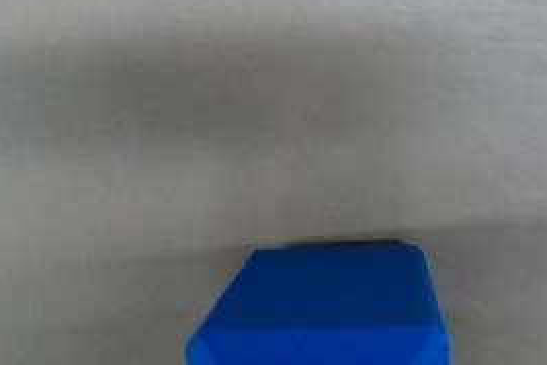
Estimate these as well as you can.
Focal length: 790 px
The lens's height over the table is 21.3 cm.
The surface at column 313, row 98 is 0.0 cm above the table.
